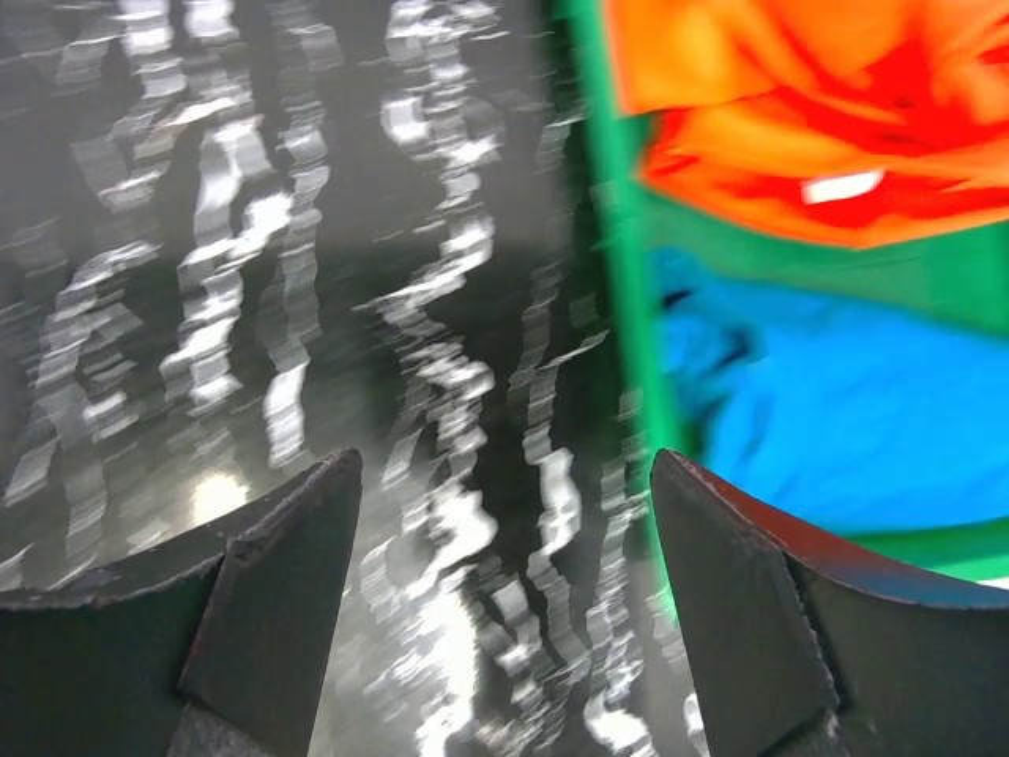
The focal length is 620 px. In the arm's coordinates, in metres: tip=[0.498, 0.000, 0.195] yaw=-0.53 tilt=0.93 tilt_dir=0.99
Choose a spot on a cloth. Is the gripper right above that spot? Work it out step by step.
Cloth: at (856, 413)
Spot straight below the gripper: (486, 440)
Gap right in the image ~ 0.174 m
Gap up in the image ~ 0.012 m
Image right, in the arm's axes = (cos(yaw), sin(yaw)) = (cos(-0.53), sin(-0.53)) = (0.863, -0.506)
Image up, in the arm's axes = (-sin(yaw), cos(yaw)) = (0.506, 0.863)
Move = gap right * image right + gap up * image up = 0.174 * (0.863, -0.506) + 0.012 * (0.506, 0.863) = (0.156, -0.078) m
New position = tip + move = (0.498, 0.000) + (0.156, -0.078) = (0.654, -0.078) m
Length of the move = sqrt(0.156**2 + (-0.078)**2) = 0.174 m
Lined up (within 0.02 m)? 0.174 >= 0.02, so no
